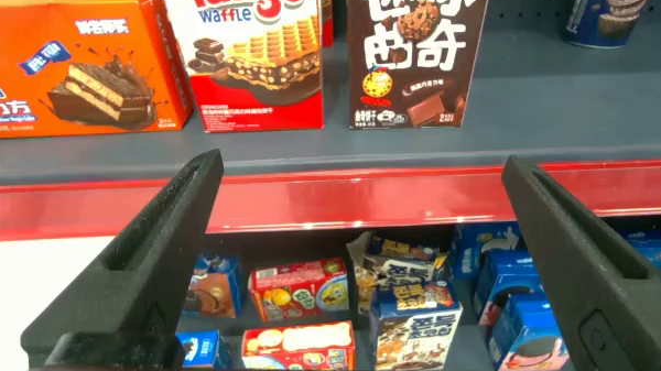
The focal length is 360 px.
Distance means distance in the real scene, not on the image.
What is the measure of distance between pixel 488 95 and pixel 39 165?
371 millimetres

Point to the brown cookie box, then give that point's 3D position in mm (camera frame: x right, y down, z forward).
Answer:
(416, 50), at (59, -93, 248)

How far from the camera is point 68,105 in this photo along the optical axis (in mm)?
284

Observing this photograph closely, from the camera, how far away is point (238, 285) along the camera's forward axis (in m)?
0.561

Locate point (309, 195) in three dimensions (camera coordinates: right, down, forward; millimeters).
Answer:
(-15, 7, 247)

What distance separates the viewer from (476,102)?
0.322 m

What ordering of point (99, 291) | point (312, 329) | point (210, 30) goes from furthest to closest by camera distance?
point (312, 329)
point (210, 30)
point (99, 291)

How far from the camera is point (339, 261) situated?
0.557 meters

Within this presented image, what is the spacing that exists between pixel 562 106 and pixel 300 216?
0.829 ft

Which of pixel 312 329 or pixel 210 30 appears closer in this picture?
pixel 210 30

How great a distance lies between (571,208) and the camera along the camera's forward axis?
0.320 ft

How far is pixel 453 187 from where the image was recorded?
0.249 m

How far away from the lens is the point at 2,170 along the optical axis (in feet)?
0.853

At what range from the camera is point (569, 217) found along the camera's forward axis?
9.4 centimetres

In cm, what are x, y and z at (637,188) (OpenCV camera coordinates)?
(20.4, 0.2, 23.8)

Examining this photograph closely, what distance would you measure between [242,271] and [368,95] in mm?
401

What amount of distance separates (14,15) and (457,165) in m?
0.316

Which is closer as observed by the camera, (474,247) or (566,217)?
(566,217)
